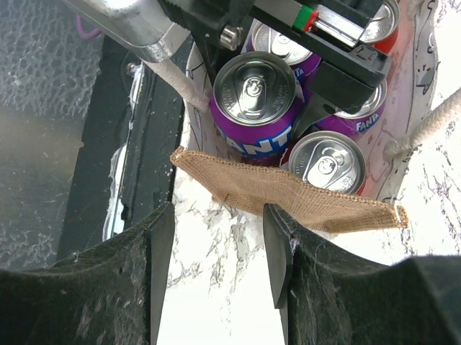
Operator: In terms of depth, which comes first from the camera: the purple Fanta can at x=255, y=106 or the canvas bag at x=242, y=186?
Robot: the purple Fanta can
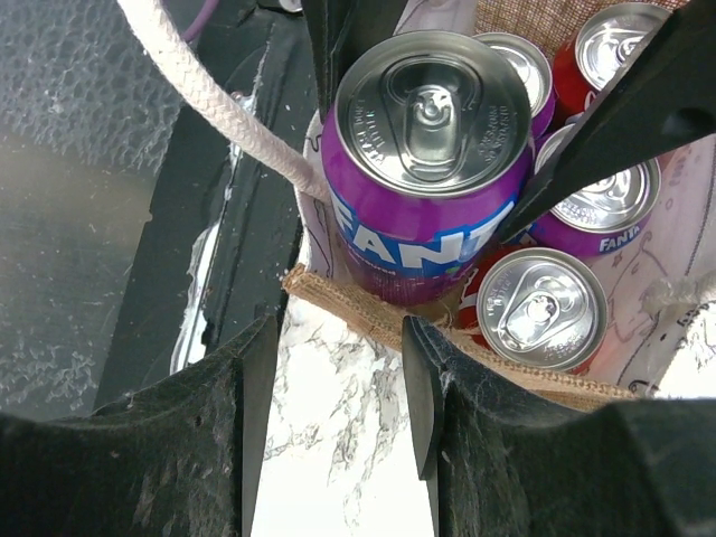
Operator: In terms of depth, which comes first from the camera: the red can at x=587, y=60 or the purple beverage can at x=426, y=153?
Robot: the purple beverage can
